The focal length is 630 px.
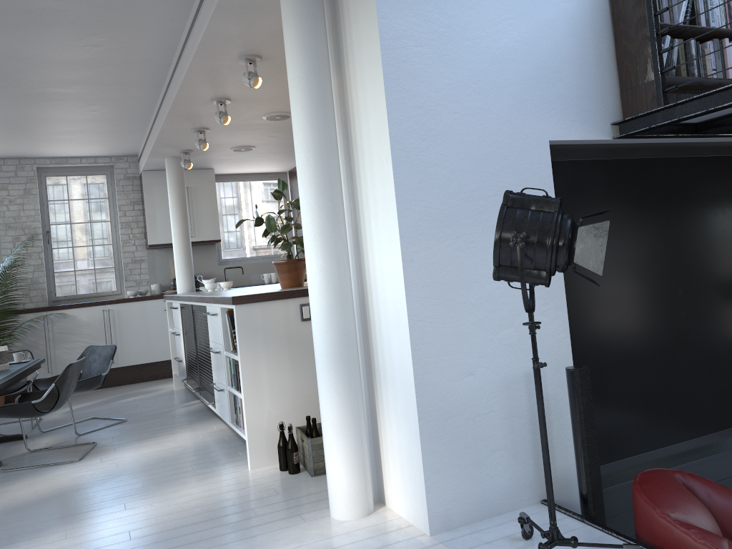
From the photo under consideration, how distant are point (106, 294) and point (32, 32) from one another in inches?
208

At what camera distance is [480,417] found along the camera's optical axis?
3183mm

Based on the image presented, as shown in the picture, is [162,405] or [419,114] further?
[162,405]

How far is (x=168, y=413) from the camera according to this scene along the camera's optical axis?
6.56 m

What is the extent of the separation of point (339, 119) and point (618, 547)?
98.6 inches

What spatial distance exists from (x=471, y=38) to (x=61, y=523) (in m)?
3.59

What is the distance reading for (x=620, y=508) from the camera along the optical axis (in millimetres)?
3561

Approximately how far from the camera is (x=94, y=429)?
6.07 metres

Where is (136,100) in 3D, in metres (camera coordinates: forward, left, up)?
(6.73, 2.44, 1.58)

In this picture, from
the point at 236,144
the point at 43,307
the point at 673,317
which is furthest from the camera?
the point at 43,307

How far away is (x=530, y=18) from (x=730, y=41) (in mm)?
1413

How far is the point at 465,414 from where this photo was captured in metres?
3.15

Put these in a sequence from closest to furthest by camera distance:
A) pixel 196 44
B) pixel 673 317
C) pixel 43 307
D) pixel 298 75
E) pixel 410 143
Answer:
pixel 410 143, pixel 298 75, pixel 673 317, pixel 196 44, pixel 43 307

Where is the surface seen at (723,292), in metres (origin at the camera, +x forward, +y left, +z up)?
(4.13, -2.33, -0.28)

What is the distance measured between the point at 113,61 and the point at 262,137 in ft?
7.98

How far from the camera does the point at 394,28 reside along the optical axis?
312cm

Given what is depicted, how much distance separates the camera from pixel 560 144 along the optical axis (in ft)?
11.9

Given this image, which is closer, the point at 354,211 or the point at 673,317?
the point at 354,211

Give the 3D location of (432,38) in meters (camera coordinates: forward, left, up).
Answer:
(3.21, -0.34, 1.07)

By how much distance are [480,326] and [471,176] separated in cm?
77

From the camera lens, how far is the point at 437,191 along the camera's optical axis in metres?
3.16

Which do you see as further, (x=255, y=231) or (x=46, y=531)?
(x=255, y=231)

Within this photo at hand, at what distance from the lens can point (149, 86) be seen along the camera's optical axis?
249 inches
